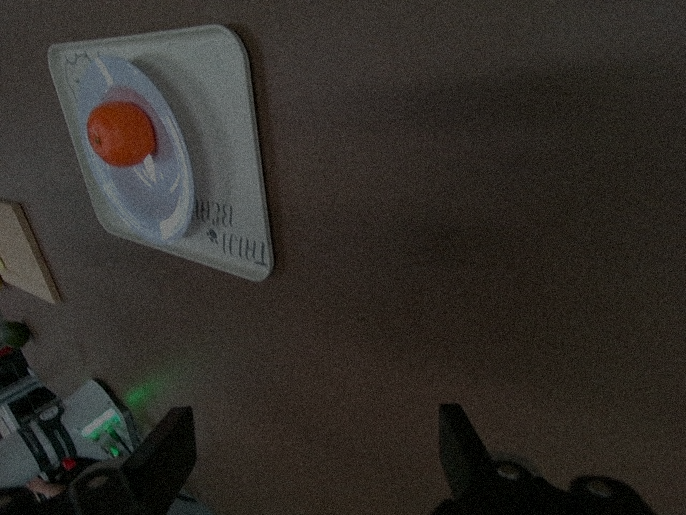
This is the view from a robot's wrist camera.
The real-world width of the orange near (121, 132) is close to seven centimetres.
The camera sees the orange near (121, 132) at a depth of forty-six centimetres.
